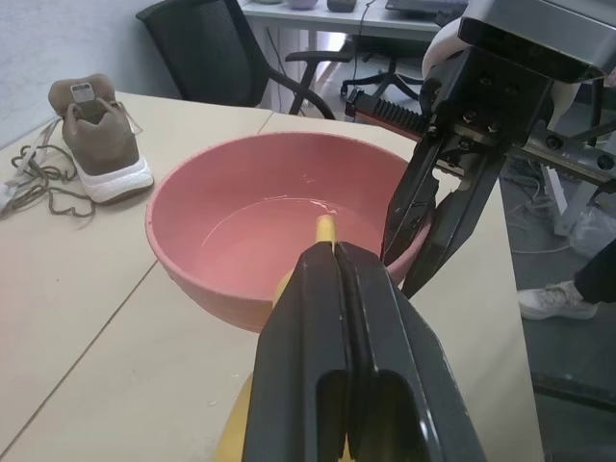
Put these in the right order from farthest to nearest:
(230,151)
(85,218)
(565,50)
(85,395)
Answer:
(85,218), (85,395), (230,151), (565,50)

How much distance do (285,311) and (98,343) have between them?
12.84 inches

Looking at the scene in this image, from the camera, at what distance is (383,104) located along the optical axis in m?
0.183

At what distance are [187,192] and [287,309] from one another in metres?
0.149

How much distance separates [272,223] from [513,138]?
0.131m

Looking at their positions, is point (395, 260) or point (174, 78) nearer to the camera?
point (395, 260)

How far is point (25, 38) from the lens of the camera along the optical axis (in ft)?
1.934

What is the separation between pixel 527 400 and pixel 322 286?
31.1 cm

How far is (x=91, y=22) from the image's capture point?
2.422ft

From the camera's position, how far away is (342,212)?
0.227m

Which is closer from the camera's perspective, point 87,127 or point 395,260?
point 395,260

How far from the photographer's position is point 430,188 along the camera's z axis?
15.5 cm

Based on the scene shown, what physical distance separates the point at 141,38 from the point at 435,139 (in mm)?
902

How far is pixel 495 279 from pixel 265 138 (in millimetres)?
288

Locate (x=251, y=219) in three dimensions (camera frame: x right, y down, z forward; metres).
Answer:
(-0.033, -0.007, 0.225)

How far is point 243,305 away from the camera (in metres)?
0.135

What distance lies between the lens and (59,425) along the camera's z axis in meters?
0.278

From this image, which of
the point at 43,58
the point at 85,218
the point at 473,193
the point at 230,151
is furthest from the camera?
the point at 43,58

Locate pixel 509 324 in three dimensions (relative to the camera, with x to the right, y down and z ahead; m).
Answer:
(0.186, 0.085, 0.348)

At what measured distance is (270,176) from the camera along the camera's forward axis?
0.230 metres

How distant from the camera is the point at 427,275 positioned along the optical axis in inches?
5.77

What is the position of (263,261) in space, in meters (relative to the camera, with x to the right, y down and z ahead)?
(-0.024, 0.016, 0.207)

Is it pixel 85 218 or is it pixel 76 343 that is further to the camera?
pixel 85 218
